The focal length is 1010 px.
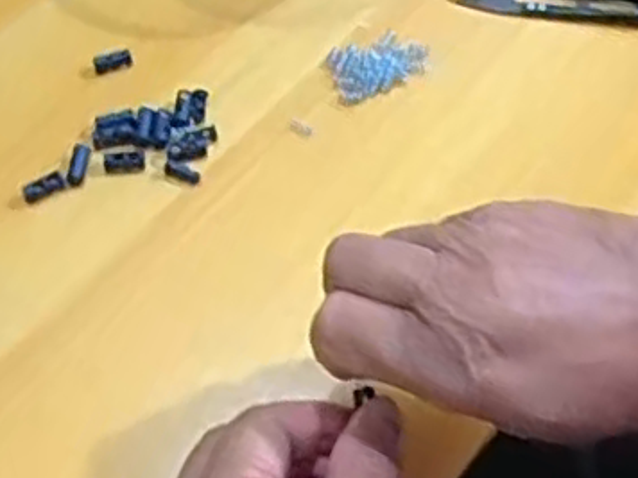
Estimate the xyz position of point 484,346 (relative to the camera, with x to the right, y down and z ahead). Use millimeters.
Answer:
(47, 30, 291)

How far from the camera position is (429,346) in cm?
29.4

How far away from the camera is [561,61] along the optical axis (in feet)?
1.564

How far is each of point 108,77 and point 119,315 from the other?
126mm

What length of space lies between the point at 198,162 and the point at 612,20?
21.2 cm

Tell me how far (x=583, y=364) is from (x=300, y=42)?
0.797ft

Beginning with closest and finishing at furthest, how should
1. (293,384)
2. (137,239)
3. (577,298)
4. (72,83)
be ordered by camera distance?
(577,298) < (293,384) < (137,239) < (72,83)

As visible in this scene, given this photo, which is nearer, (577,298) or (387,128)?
(577,298)

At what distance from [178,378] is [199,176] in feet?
0.316

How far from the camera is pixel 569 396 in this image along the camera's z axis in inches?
11.47

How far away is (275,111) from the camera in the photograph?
17.94 inches

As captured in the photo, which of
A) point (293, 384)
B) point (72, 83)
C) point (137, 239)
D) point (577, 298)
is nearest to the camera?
point (577, 298)

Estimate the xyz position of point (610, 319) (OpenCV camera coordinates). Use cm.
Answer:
(8.4, 2.3, 29.6)

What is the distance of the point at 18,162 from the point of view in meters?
0.443

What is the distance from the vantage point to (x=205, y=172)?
44.3cm

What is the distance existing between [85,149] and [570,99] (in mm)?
224

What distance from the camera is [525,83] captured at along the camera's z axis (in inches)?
18.62

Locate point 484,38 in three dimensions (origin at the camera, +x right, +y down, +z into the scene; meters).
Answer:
(0.079, -0.096, 0.481)

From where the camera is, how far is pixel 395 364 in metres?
0.298

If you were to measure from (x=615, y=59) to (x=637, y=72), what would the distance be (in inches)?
0.45

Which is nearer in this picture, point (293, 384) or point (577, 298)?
point (577, 298)

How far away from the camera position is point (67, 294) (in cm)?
40.9

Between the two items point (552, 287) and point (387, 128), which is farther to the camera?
point (387, 128)
